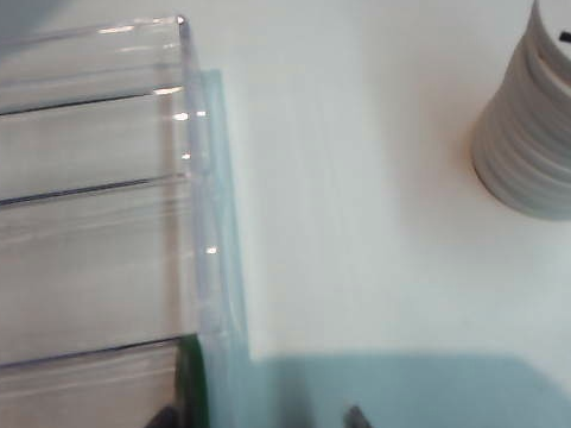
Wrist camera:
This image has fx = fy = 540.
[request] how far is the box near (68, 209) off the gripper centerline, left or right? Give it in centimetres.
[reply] Roughly 5.9 cm left.
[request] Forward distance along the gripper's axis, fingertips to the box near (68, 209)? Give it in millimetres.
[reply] About 60 mm.
